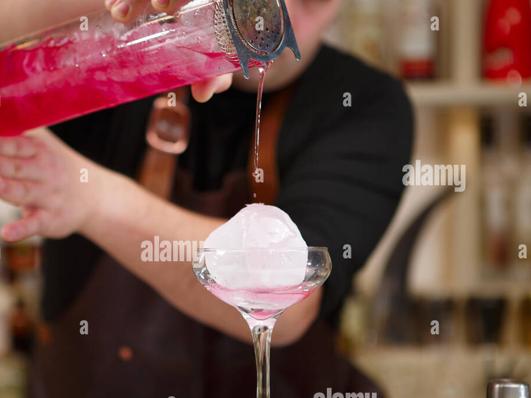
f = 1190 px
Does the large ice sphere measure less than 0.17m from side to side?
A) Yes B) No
A
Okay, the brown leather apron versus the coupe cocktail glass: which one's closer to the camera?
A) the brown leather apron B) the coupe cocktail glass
B
